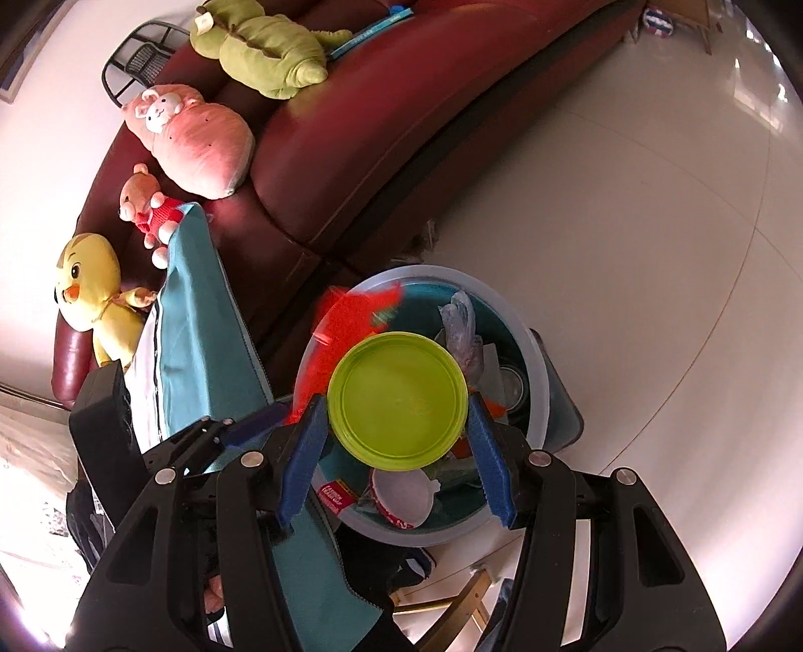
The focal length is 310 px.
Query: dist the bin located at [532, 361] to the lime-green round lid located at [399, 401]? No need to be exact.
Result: 4in
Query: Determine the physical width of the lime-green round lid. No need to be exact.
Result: 2in
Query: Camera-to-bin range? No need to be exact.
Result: 7in
